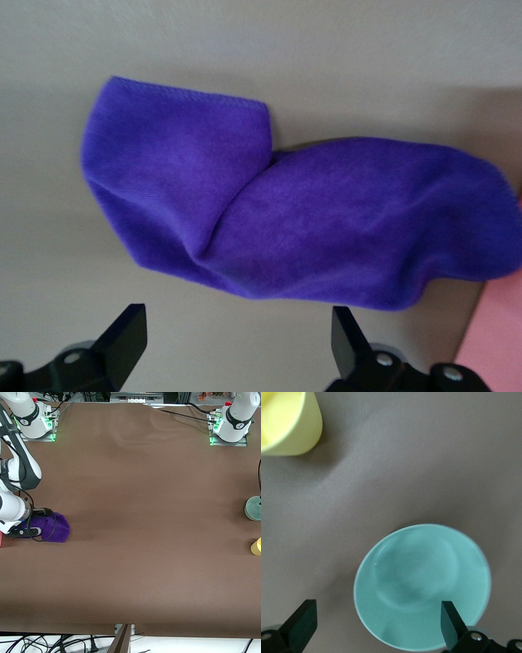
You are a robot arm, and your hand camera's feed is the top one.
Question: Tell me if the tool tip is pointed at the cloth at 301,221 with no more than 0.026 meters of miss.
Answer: No.

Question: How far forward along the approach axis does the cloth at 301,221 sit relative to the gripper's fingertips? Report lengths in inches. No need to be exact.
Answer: Approximately 2 inches.

